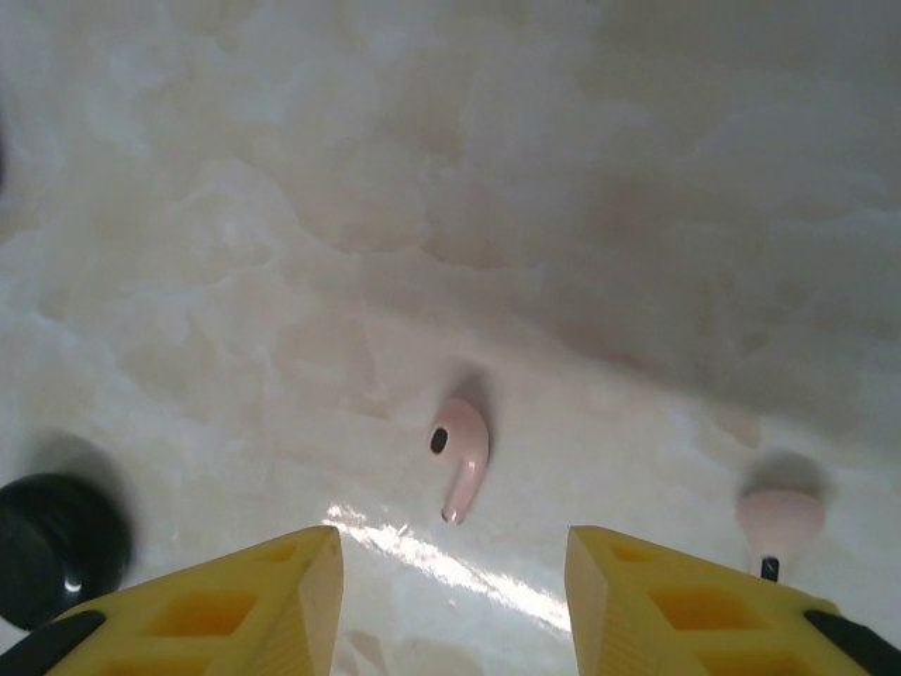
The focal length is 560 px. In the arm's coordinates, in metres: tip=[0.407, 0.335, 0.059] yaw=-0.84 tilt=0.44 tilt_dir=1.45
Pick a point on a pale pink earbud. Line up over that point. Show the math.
Pale pink earbud: at (458, 437)
Spot straight below the gripper: (508, 465)
Error right in the picture ≈ -0.010 m
Error up in the picture ≈ 0.010 m
Picture right, in the arm's axes = (cos(yaw), sin(yaw)) = (cos(-0.84), sin(-0.84)) = (0.667, -0.745)
Picture up, in the arm's axes = (-sin(yaw), cos(yaw)) = (0.745, 0.667)
Move = error right * picture right + error up * picture up = -0.010 * (0.667, -0.745) + 0.010 * (0.745, 0.667) = (0.001, 0.014) m
Target = tip + move = (0.407, 0.335) + (0.001, 0.014) = (0.408, 0.349) m
Length of the move = sqrt(0.001^2 + 0.014^2) = 0.014 m
Lined up already (within 0.02 m)? 0.014 < 0.02, so yes
